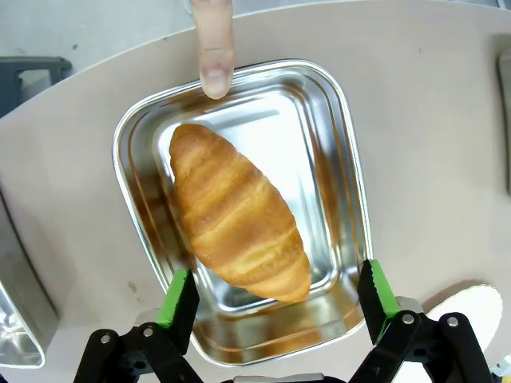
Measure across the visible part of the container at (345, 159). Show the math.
True size ≈ 13.0 cm
Edge pixels: (144, 248), (363, 183)
Apparent size = sqrt((363 - 144)^2 + (248 - 183)^2) = 228 px
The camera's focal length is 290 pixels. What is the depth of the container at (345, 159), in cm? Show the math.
Depth = focal length * true size / apparent size = 290 * 13.0 / 228 = 16.5 cm
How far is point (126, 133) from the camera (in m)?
0.14
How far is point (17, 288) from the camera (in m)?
0.17
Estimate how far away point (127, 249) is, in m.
0.21
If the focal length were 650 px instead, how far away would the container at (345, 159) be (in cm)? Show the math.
Depth = focal length * true size / apparent size = 650 * 13.0 / 228 = 37.1 cm
